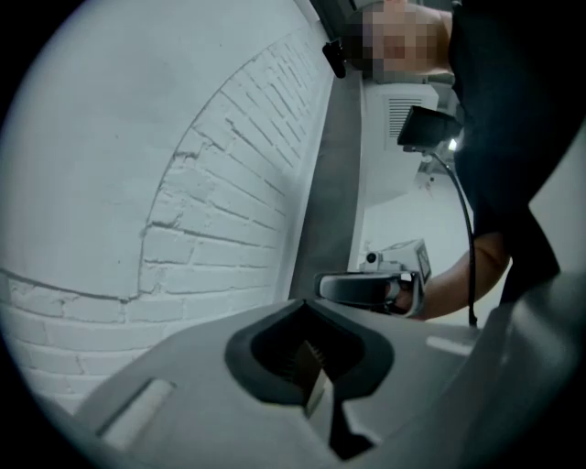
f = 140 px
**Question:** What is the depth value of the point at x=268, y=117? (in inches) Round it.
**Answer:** 14

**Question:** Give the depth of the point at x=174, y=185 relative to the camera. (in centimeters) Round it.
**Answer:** 19

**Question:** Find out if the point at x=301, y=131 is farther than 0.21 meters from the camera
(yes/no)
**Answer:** yes

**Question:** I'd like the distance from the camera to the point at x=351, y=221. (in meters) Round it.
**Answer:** 0.46

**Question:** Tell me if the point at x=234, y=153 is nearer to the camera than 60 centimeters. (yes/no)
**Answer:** yes

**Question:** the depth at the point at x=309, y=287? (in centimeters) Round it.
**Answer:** 48

